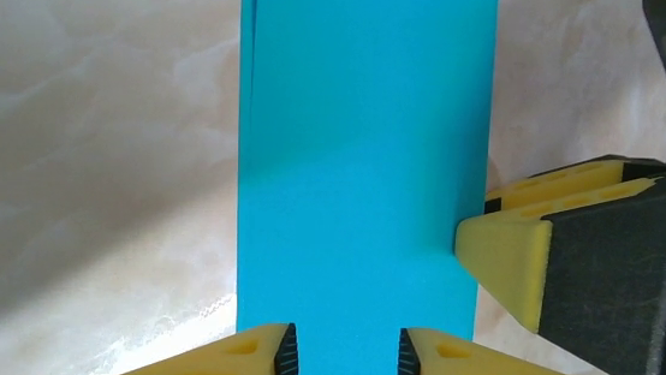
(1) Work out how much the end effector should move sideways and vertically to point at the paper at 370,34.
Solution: 7 millimeters right, then 46 millimeters up
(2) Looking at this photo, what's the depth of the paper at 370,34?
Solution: 151 millimeters
